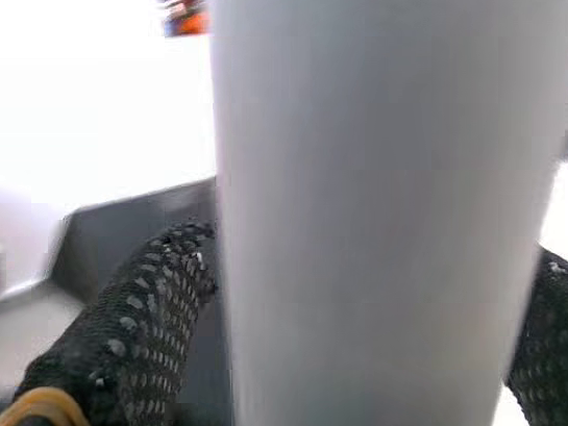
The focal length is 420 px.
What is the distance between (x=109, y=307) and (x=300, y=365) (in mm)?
29

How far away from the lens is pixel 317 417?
0.202 ft

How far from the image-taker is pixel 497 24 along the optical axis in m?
0.045

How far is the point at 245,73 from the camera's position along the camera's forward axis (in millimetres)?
52

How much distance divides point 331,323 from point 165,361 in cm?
3.0

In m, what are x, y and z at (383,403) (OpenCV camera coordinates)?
(0.014, 0.027, 0.058)

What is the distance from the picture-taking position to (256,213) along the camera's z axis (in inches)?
2.19

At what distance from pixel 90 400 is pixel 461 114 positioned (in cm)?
5.7

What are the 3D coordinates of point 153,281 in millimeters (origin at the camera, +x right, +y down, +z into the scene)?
(-21, 11, 69)

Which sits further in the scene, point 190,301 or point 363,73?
point 190,301

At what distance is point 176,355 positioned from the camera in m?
0.072

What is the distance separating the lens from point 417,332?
0.179 ft

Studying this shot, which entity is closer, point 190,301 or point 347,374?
point 347,374

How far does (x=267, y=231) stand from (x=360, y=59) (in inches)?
0.94

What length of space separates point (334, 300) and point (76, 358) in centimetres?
3.5

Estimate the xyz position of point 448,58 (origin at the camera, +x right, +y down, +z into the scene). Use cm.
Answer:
(1.8, -1.7, 4.5)

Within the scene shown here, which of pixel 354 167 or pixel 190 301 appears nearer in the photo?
pixel 354 167

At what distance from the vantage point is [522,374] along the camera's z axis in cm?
7.0

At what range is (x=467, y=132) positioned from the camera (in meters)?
0.048

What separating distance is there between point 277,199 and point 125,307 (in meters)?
0.029

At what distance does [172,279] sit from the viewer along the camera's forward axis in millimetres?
73
